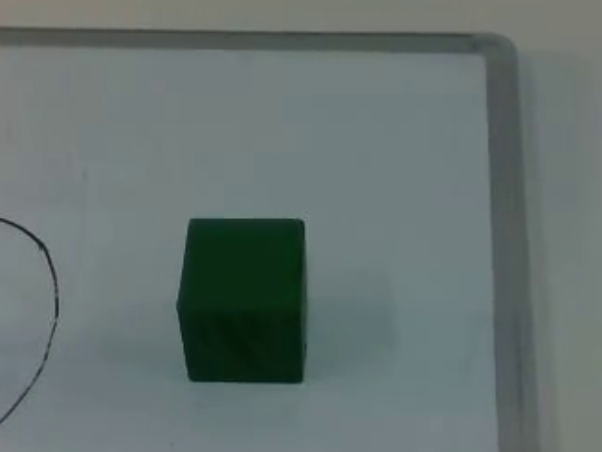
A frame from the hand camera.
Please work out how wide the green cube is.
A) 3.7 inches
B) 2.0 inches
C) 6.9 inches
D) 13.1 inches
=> B) 2.0 inches
